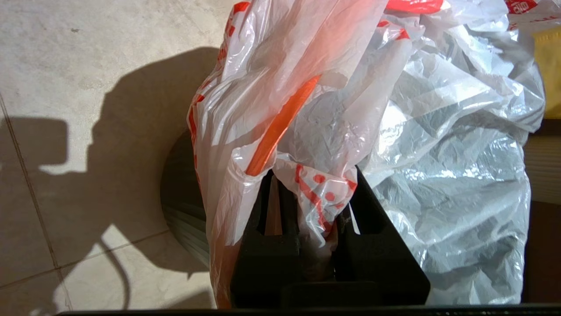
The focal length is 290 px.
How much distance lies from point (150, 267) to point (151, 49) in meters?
0.276

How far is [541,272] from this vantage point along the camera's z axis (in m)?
0.859

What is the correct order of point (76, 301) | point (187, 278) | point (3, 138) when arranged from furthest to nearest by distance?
point (187, 278), point (76, 301), point (3, 138)

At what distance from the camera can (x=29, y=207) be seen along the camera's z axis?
29.8 cm

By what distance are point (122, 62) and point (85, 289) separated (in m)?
0.270

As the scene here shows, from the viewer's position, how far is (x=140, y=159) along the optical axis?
1.156 feet

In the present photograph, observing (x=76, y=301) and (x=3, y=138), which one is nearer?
(x=3, y=138)

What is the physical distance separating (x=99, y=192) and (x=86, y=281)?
0.342 ft

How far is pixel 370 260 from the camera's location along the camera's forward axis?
0.073m

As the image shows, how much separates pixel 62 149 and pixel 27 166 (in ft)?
0.115

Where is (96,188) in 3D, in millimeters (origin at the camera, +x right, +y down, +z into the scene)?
(-216, 32, 329)

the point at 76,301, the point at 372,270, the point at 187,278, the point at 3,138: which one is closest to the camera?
the point at 372,270

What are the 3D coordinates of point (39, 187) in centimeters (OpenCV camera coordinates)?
(-26.0, 2.7, 30.1)

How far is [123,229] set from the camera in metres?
0.347

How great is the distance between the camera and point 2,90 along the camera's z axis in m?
0.282

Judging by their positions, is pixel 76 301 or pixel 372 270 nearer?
pixel 372 270

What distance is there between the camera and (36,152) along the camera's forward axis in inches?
11.74

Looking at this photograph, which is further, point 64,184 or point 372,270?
point 64,184

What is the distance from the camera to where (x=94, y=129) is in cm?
32.4

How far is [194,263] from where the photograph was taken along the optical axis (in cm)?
39.6

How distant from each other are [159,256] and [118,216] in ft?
0.247

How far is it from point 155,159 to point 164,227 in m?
0.089

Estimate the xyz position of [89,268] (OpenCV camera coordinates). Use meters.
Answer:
(-0.226, 0.125, 0.330)
